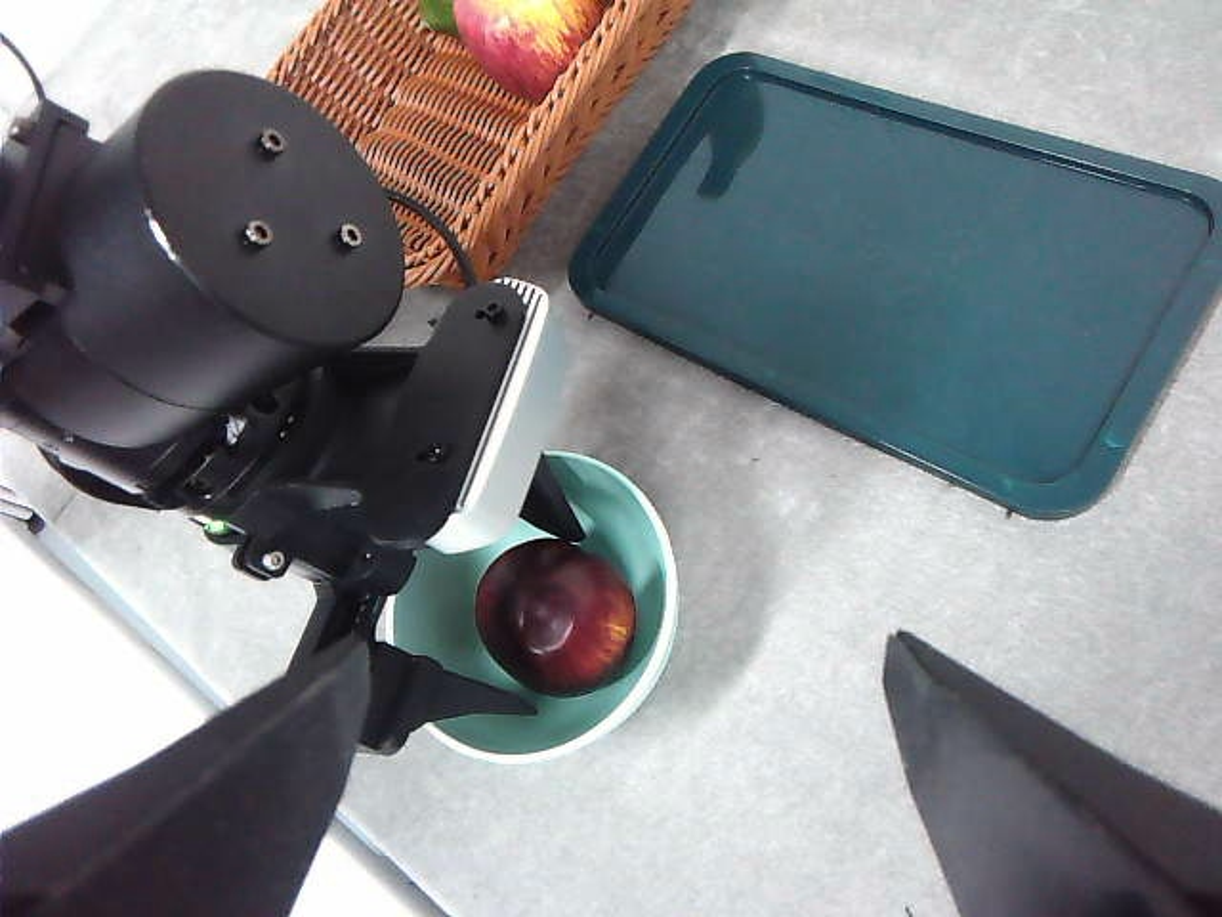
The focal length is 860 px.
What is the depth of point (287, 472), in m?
0.233
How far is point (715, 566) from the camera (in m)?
0.368
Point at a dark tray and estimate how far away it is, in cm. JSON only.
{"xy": [969, 291], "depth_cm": 37.4}
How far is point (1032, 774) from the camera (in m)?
0.084
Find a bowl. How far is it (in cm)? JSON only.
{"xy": [625, 533], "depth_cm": 36.2}
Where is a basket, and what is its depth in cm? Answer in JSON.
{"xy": [422, 113], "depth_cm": 51.5}
